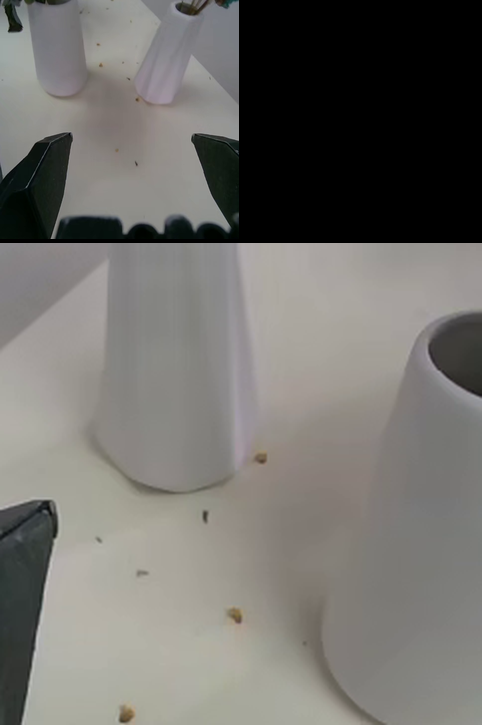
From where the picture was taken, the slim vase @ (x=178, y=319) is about 32.1 cm away.
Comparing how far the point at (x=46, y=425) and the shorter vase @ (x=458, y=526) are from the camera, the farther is the point at (x=46, y=425).
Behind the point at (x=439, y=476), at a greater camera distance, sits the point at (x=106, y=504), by 14.9 cm.
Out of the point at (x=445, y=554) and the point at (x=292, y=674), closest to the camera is the point at (x=445, y=554).
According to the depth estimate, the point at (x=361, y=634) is 27.4 cm from the camera.
